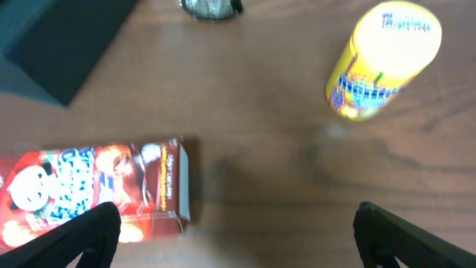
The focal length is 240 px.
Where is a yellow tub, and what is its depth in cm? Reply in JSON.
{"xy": [383, 60], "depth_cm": 16.7}
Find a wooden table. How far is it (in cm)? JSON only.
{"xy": [253, 127], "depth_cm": 23.6}
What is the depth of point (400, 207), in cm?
20.1
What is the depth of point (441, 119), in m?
0.236
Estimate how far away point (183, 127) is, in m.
0.238
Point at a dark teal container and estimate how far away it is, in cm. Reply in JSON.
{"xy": [51, 45], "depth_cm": 21.4}
